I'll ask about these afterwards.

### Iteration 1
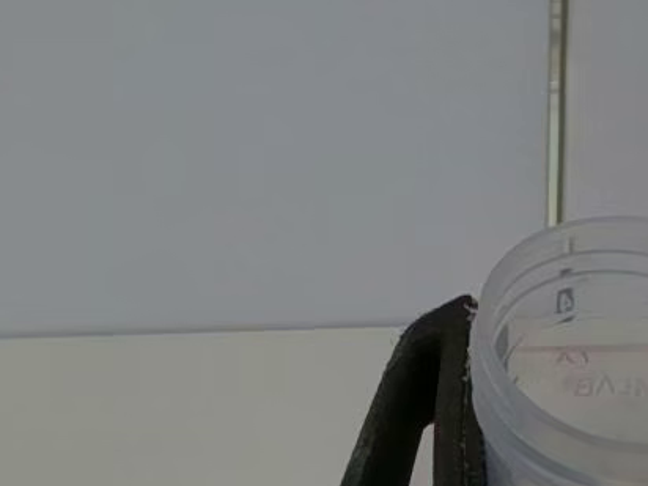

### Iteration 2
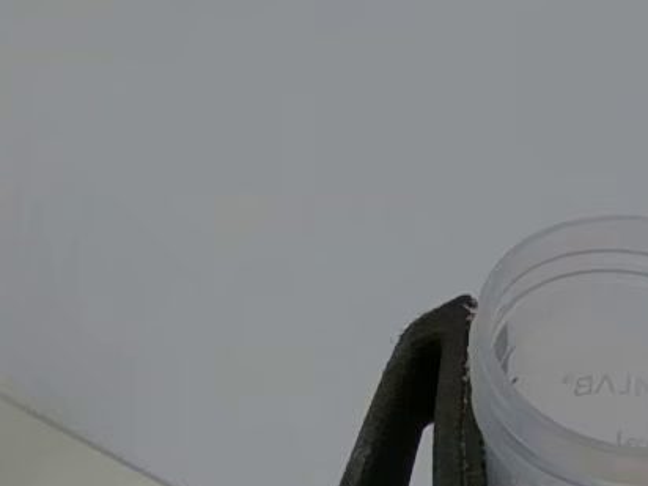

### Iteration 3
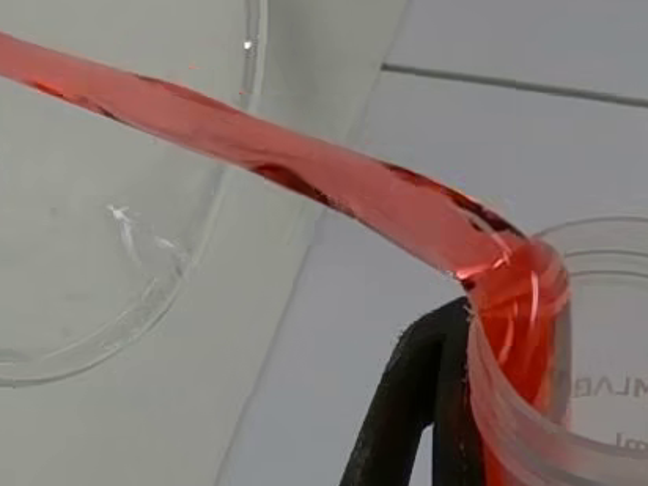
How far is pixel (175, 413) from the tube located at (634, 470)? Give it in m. ~0.247 meters.
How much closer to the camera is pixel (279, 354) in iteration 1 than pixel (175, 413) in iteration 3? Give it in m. 0.069 meters.
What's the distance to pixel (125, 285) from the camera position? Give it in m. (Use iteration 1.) ~0.292 meters.
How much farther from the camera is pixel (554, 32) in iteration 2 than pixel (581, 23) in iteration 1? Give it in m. 0.055 meters.
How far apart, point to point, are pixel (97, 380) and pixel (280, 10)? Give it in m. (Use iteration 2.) ~0.206 meters.
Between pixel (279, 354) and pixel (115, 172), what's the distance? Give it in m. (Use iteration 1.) ~0.062 meters.
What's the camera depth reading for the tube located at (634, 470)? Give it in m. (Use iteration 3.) ~0.124 meters.
